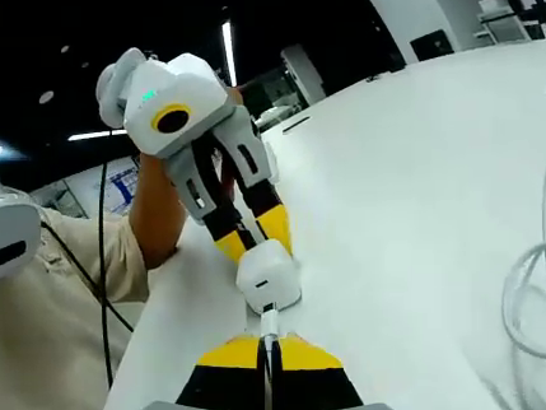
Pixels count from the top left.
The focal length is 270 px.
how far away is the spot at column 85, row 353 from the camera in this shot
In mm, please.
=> I'd estimate 235 millimeters.
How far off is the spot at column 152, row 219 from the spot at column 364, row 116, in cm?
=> roughly 49.6 centimeters
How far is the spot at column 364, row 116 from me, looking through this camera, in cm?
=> Its depth is about 57.5 centimeters.
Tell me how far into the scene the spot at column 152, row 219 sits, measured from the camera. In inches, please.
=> Maybe 14.3 inches.
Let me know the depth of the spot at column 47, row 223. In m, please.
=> 0.309 meters, roughly.
